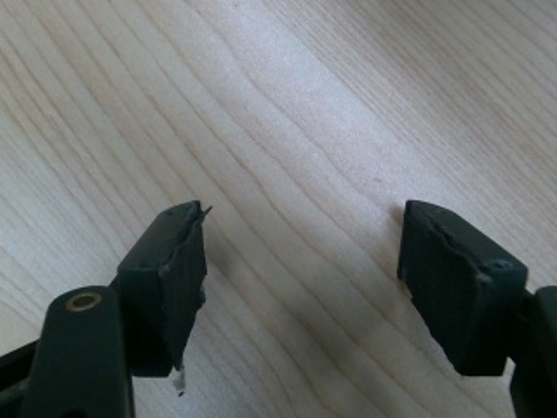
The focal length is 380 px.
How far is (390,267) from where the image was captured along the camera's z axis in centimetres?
11.1

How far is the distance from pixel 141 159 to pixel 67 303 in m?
0.062

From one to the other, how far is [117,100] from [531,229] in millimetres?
131

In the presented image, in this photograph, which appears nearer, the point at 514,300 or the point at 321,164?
the point at 514,300

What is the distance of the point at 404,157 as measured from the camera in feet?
0.370

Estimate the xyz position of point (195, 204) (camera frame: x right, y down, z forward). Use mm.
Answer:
(-21, -1, 96)

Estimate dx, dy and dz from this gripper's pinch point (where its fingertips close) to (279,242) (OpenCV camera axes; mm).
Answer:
(-7, 4, 1)

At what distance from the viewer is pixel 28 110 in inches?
4.76

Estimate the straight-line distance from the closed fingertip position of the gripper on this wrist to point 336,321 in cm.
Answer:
2.8

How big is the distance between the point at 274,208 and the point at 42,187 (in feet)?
0.244

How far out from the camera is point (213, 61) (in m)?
0.118

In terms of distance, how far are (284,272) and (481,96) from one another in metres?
0.078

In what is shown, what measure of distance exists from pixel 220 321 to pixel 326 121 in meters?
0.068

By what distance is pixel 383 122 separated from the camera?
0.114 m

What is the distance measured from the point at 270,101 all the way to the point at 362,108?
0.028 m

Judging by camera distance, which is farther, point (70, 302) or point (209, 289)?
point (209, 289)

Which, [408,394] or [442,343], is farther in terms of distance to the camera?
[408,394]

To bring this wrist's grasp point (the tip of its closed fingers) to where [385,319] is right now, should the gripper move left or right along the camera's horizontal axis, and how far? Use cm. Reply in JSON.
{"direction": "right", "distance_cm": 2.4}

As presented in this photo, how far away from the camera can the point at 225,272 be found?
0.114 metres

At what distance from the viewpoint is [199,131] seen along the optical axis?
0.117 meters

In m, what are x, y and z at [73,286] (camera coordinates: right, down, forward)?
(-0.064, 0.024, 0.116)

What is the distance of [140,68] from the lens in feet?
0.391

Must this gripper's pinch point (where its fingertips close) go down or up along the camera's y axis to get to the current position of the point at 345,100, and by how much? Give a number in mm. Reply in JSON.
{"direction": "up", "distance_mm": 39}

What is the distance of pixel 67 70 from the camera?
0.121 m

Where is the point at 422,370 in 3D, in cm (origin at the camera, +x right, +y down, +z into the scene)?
(4.1, 4.6, 10.9)
